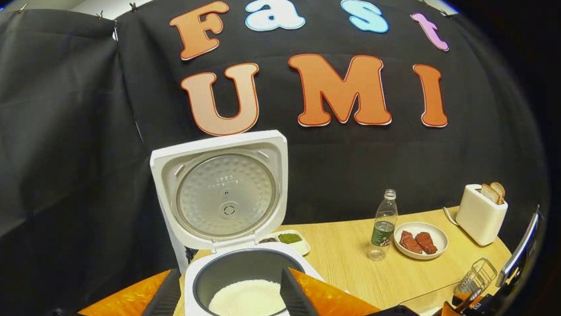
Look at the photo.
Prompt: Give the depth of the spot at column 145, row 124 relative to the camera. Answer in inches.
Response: 33.7 in

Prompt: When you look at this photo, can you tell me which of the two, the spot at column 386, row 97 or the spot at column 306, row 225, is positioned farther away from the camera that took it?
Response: the spot at column 306, row 225

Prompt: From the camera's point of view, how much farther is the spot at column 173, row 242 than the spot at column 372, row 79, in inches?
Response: 12.8 in

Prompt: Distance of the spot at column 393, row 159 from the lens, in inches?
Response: 27.3 in

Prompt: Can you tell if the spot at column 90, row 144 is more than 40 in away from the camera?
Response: no

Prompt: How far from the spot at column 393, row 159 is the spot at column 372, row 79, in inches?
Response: 12.5 in

